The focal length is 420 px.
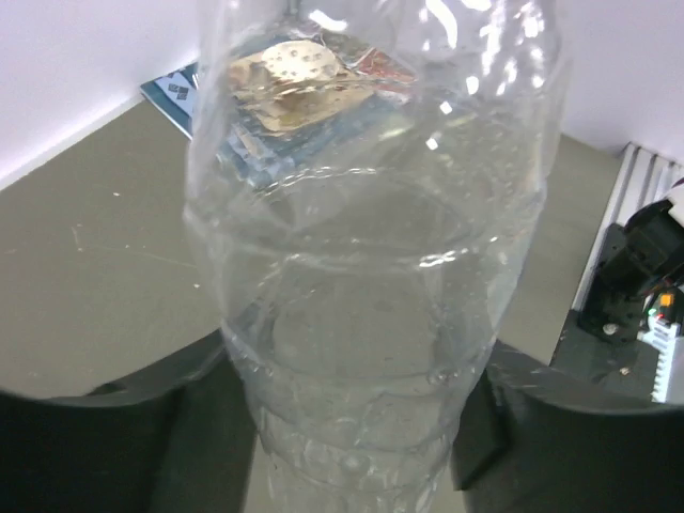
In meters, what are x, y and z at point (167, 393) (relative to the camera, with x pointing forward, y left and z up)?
(0.071, 0.031, -0.023)

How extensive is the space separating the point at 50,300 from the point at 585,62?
82.6cm

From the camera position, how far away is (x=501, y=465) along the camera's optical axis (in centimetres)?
7.5

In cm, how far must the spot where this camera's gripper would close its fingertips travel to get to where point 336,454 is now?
7.8

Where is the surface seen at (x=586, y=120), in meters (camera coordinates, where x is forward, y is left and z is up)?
(0.725, -0.418, 0.240)

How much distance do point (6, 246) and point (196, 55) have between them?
1.487 ft

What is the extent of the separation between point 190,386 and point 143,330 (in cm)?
43.8

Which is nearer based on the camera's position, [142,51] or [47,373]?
[47,373]

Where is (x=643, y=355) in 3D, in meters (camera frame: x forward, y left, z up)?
(0.504, -0.362, -0.120)

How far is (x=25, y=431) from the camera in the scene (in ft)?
0.136

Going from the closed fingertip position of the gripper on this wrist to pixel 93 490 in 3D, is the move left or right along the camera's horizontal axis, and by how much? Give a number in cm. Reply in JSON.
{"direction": "left", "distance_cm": 3.3}

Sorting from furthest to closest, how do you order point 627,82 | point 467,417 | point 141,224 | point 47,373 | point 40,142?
point 627,82 > point 40,142 > point 141,224 > point 47,373 > point 467,417

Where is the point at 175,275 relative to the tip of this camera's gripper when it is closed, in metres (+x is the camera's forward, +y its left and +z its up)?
(0.355, 0.209, -0.003)

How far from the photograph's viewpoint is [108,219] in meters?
0.538

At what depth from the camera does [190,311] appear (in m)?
0.481

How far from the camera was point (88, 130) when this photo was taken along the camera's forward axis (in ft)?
2.028

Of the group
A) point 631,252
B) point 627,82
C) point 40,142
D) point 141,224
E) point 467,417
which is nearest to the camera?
point 467,417

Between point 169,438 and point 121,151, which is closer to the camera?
point 169,438

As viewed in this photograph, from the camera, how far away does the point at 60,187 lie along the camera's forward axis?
55.8 cm

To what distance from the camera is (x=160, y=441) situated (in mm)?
62

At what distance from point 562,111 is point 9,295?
862mm

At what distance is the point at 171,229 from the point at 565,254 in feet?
1.768

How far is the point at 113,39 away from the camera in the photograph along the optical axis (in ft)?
1.999

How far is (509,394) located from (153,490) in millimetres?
61

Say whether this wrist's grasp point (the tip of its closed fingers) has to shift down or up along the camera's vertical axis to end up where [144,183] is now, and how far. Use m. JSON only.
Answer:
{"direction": "up", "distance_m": 0.122}

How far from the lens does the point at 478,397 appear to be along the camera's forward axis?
9.1 cm

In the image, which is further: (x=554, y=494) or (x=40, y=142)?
(x=40, y=142)
